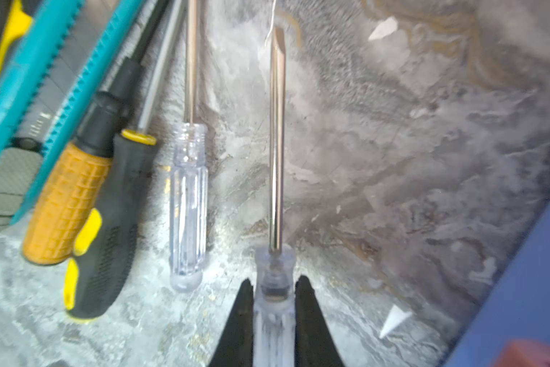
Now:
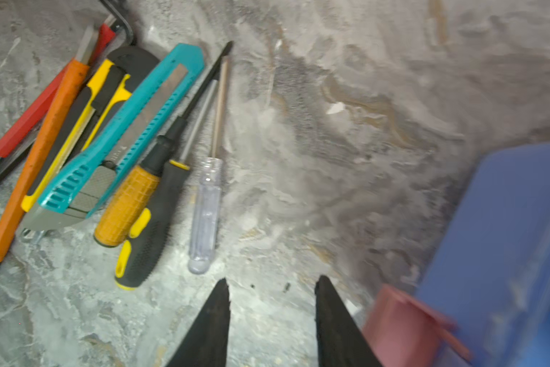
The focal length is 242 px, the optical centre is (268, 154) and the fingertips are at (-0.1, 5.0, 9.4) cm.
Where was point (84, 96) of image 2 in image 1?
out of view
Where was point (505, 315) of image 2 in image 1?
out of view
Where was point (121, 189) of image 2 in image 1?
[49, 182]
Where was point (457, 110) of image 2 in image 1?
out of view
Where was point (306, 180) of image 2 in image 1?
[336, 148]
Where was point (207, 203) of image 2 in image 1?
[188, 193]
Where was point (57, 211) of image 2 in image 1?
out of view
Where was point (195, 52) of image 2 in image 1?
out of view
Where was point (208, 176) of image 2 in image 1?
[185, 153]
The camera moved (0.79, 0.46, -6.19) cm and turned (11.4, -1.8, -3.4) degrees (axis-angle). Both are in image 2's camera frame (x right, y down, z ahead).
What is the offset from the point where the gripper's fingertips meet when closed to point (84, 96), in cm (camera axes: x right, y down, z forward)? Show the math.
In image 1: out of view, so can't triangulate
Estimated depth ≈ 17.7 cm
Right of the camera ≈ -13.4 cm
Down from the camera ≈ -4.0 cm
From the fingertips = (right, down, depth) - fingertips = (-13.4, -4.0, 17.7) - (-0.1, 5.0, 9.4) = (-13.3, -9.0, 8.3) cm
Between the fingers? no
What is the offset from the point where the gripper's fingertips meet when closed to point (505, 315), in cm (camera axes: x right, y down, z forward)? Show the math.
In image 1: out of view, so can't triangulate
Estimated depth ≈ 9.3 cm
Right of the camera ≈ 9.2 cm
Down from the camera ≈ 5.8 cm
From the fingertips = (right, down, depth) - fingertips = (9.2, 5.8, 9.3) - (-0.1, 5.0, 9.4) = (9.3, 0.8, -0.1) cm
Between the fingers? no
